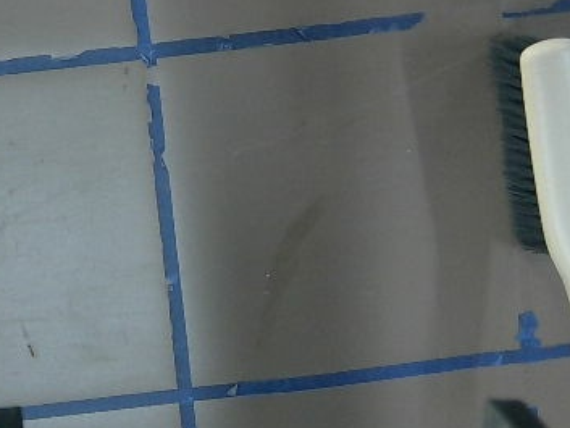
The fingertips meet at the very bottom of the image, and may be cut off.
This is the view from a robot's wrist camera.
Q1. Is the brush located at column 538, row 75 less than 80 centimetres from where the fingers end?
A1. Yes.

